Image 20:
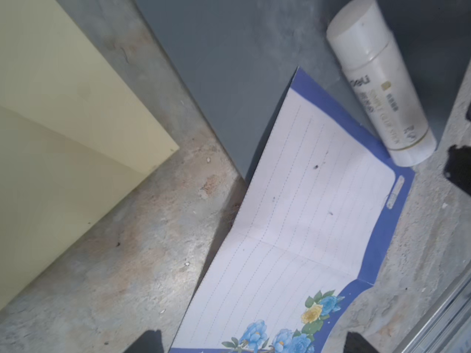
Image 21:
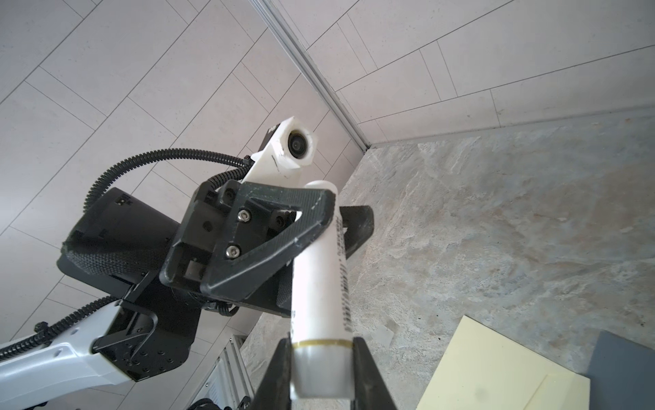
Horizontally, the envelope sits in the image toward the right.
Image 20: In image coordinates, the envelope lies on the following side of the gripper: left.
